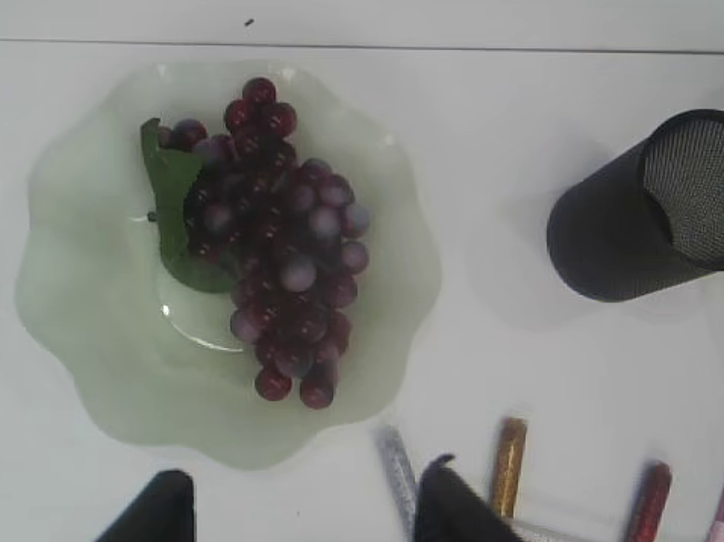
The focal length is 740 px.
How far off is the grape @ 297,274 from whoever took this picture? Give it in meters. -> 0.355 m.
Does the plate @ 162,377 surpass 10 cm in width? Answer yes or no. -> Yes
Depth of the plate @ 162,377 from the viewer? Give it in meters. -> About 0.409 m.
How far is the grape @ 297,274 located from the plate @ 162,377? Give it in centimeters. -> Looks like 10.5 cm.
